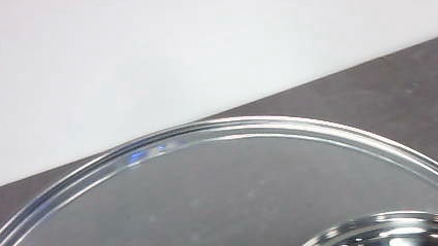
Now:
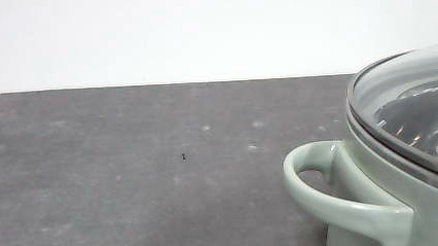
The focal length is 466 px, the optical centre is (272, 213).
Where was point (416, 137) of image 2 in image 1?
out of view
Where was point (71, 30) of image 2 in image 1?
[1, 139]
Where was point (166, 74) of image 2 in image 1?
[100, 149]
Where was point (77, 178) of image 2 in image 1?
out of view
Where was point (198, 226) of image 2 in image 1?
out of view
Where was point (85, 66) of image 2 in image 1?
[24, 163]
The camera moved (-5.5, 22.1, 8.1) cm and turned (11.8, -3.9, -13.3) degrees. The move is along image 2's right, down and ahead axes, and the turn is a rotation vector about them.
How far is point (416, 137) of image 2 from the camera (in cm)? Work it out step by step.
Match in image 1: out of view, so can't triangulate
Depth by eye ≈ 30.3 cm
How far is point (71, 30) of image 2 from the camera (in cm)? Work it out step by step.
Match in image 1: (1, 139)
Lens distortion: small
Corrected for the turn = (1, 139) rotated by (-11.8, 3.9, 13.3) degrees = (59, 182)
Disparity in y = 182 - 30 = 152 px
Pixels from centre = 182 - 213 = -31 px
Depth = (focal length * move down - pixels from centre * move ahead) / disparity = (466 * 22.1 - (-31) * 8.1) / 152 = (10298.6 - (-251.1)) / 152 = 10549.7 / 152 = 69.4 cm
